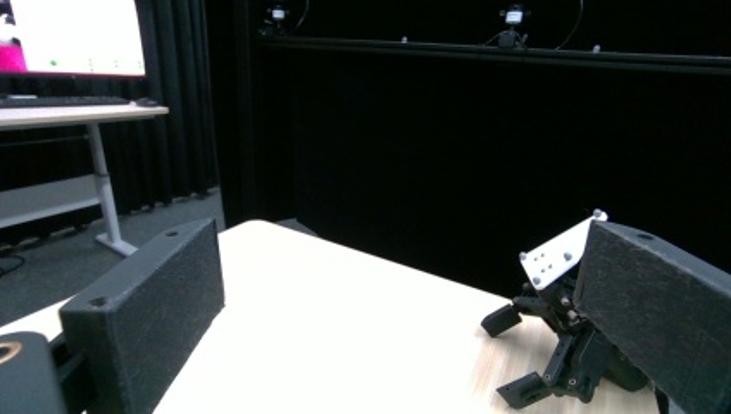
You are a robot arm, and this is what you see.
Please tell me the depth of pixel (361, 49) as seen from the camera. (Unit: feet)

4.3 ft

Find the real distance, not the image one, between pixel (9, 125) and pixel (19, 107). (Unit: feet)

0.9 ft

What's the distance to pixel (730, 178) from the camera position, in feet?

2.9 ft

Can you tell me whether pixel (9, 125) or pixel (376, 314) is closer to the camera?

Pixel (376, 314)

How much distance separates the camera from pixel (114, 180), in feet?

7.1 ft

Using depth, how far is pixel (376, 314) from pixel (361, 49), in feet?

3.6 ft

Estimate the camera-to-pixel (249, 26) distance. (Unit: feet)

4.9 ft

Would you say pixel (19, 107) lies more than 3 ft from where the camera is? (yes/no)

Yes

